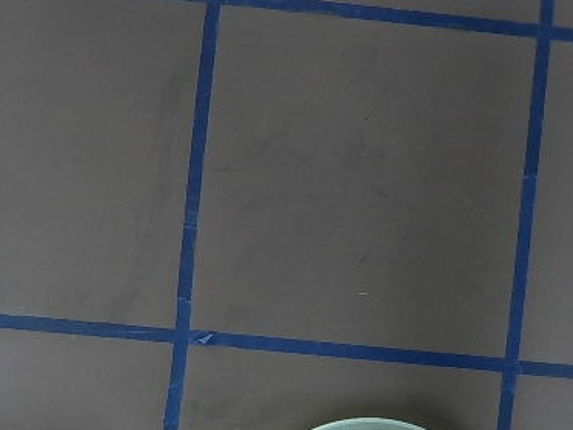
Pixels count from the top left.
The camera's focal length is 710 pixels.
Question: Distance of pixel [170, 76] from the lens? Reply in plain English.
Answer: The image puts pixel [170, 76] at a depth of 19 inches.

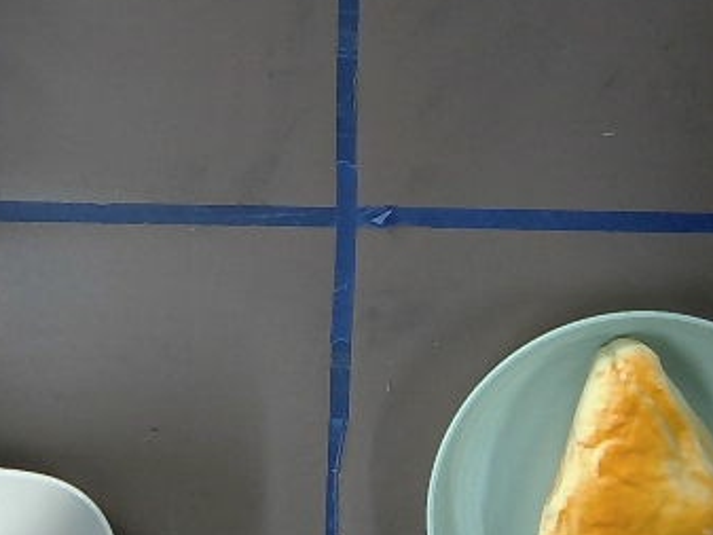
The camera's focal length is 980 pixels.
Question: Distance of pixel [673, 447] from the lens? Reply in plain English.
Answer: The image puts pixel [673, 447] at a depth of 18 inches.

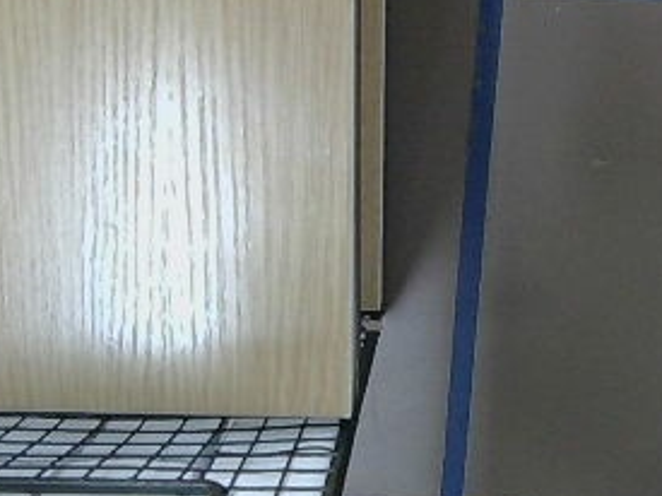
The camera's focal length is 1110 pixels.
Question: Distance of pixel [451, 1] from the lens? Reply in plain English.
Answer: The image puts pixel [451, 1] at a depth of 18 inches.

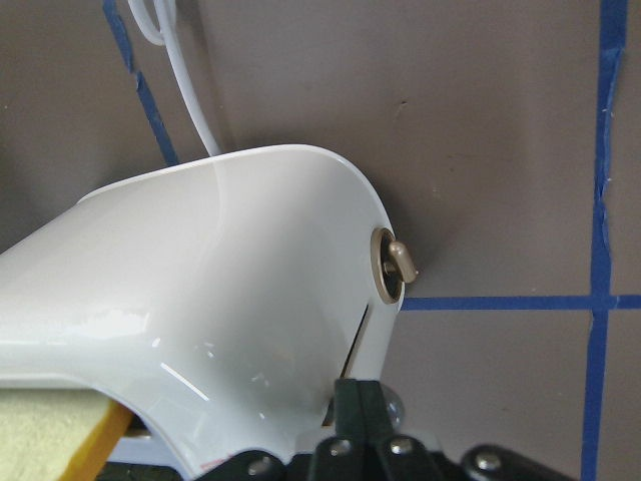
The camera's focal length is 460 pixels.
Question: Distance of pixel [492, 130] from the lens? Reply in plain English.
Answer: The image puts pixel [492, 130] at a depth of 9 inches.

